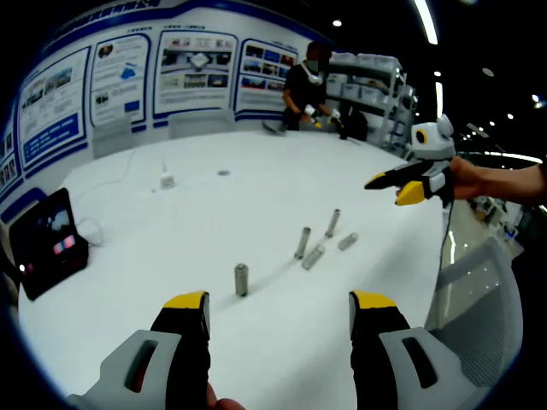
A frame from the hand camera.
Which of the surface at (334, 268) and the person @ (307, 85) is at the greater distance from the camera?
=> The person @ (307, 85).
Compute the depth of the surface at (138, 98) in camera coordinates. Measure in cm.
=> ~119.1 cm.
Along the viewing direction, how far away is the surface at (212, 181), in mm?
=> ~462 mm.
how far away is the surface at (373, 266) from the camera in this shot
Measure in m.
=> ~0.280 m.
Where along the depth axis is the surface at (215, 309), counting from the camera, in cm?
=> ~19.0 cm.
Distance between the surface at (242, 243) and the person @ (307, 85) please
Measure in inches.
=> ~58.6 in.
